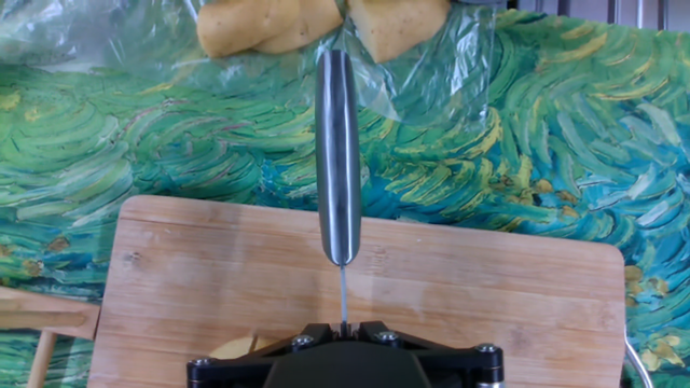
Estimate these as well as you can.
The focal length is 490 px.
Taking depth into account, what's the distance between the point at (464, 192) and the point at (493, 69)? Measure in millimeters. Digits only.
100

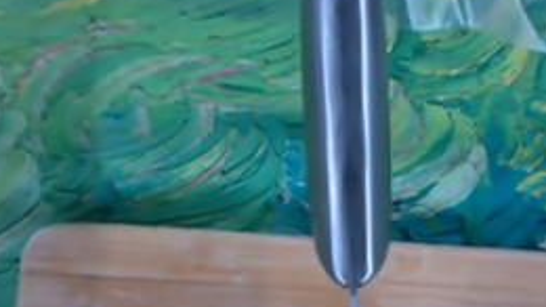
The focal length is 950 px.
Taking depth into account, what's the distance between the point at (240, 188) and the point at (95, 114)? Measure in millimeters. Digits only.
59

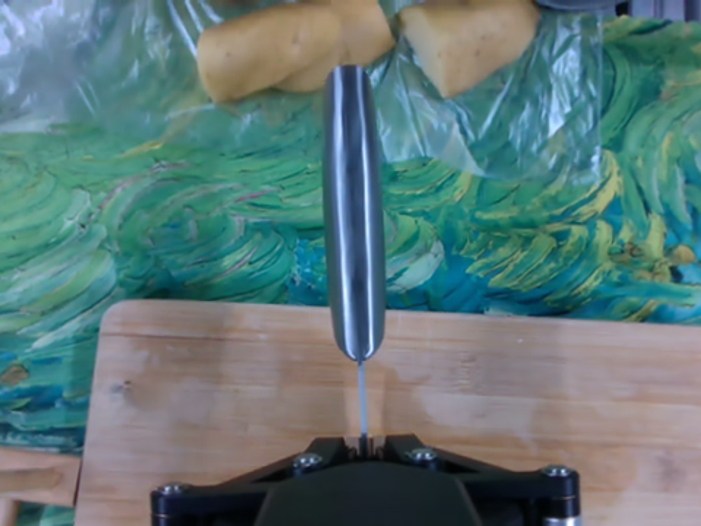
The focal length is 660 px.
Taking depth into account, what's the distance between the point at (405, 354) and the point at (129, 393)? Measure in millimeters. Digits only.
125

